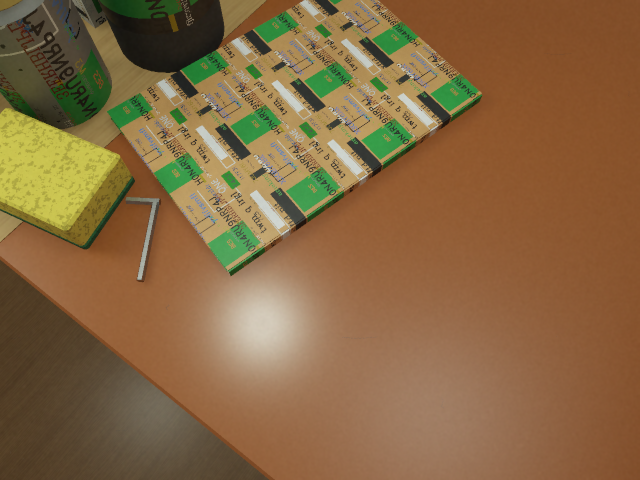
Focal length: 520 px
What's the spatial distance between the hex key @ 149,231 and the book @ 290,120? -> They're about 0.130 m apart.
the point at 0,105 further from lens than the sponge @ 58,179
Yes or no? -> Yes.
depth of the book @ 290,120 -> About 0.387 m.
please estimate depth for the hex key @ 149,231 -> The camera is 0.356 m from the hex key @ 149,231.
When you look at this photo, can you tell me which of the two, the point at 33,0 or the point at 269,105, is positioned farther away from the camera that took it? -> I think the point at 269,105.
Tell me whether the point at 1,475 is closer to the camera than the point at 265,381. Yes or no? -> No.
